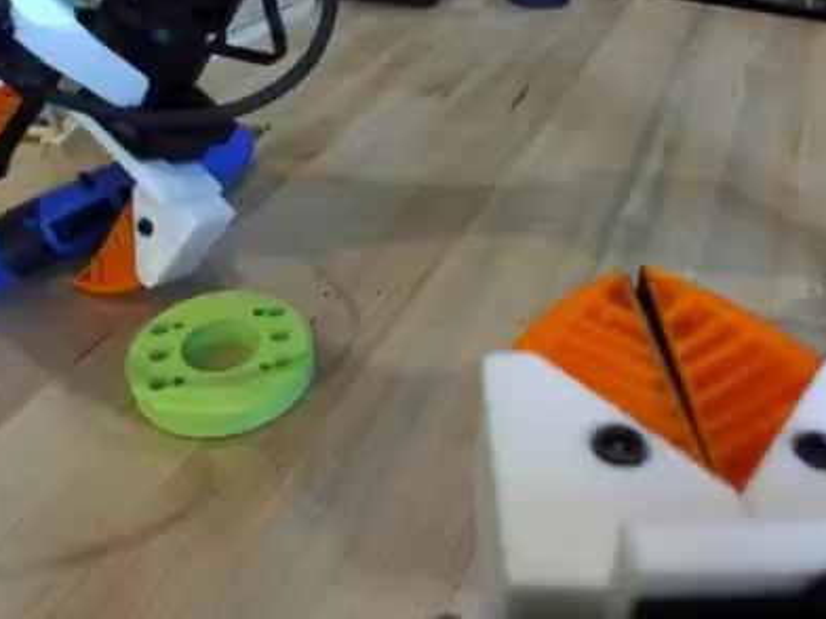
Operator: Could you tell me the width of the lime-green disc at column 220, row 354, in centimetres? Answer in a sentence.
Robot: The lime-green disc at column 220, row 354 is approximately 8.9 cm in width.
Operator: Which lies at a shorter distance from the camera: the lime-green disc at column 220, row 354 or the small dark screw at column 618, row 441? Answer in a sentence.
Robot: Measured from the camera, the closer of the lime-green disc at column 220, row 354 and the small dark screw at column 618, row 441 is the small dark screw.
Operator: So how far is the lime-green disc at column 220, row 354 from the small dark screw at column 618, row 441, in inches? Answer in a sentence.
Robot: distance from the lime-green disc at column 220, row 354 to the small dark screw at column 618, row 441 is roughly 12.6 in
